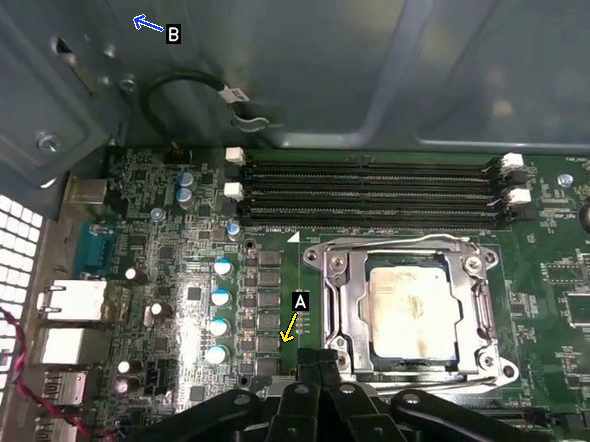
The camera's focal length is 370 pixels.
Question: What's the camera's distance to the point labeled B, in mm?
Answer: 130 millimeters, roughly.

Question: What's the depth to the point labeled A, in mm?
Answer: Close to 177 millimeters.

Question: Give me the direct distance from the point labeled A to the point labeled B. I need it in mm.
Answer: roughly 147 millimeters

